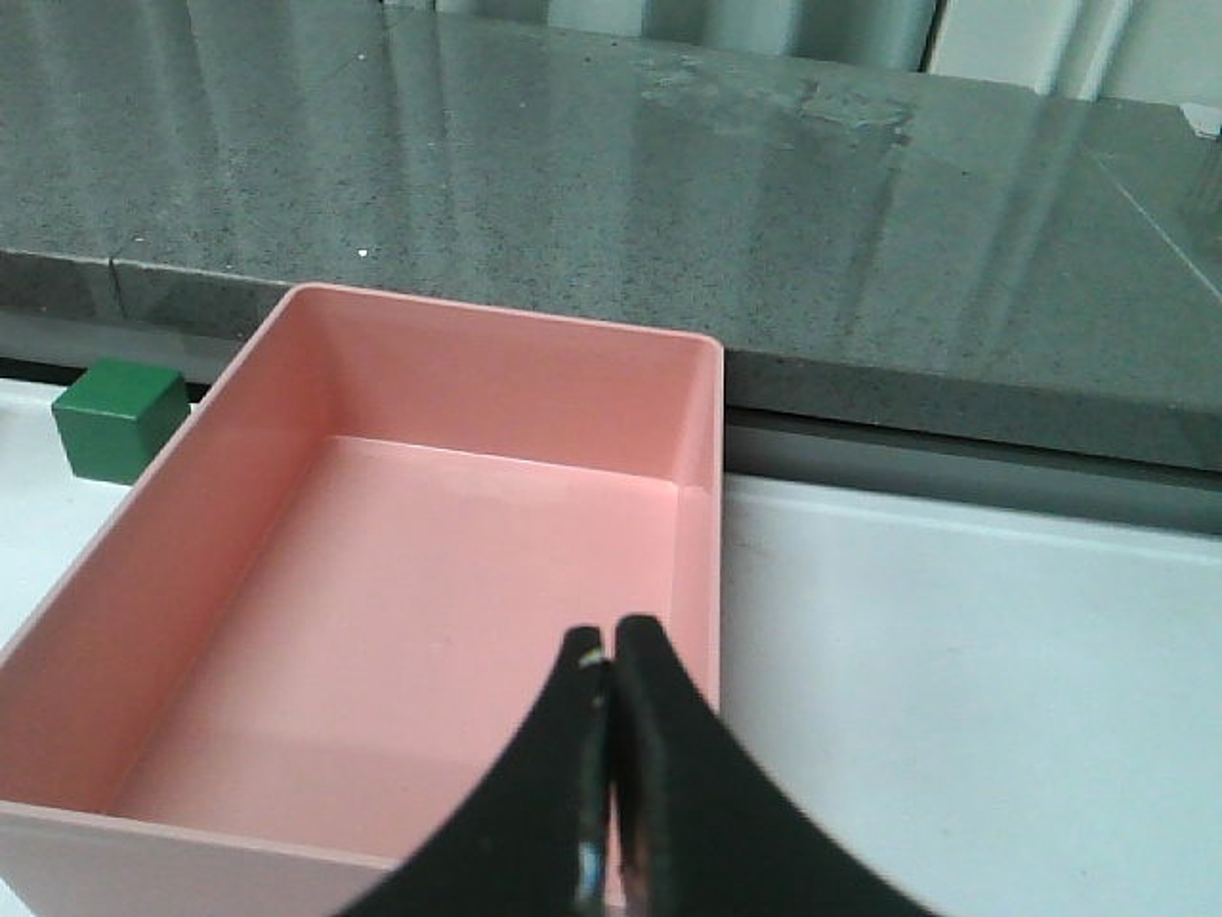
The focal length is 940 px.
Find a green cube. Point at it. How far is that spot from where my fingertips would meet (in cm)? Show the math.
Where the fingertips would meet: at (628, 694), depth ≈ 11.7 cm
Green cube: at (121, 411), depth ≈ 50.4 cm
Forward = object depth - fingertip depth = 50.4 - 11.7 = 38.7 cm
Right of the fingertips ≈ -26.0 cm
Down from the fingertips ≈ -4.5 cm
Straight-line distance = √(forward² + right² + down²) = √(38.7² + (-26.0)² + (-4.5)²) = 46.8 cm
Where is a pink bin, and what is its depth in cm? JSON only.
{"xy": [302, 639], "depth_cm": 44.5}
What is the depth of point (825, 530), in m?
0.552
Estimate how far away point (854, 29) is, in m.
1.067
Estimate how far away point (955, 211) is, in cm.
72.4
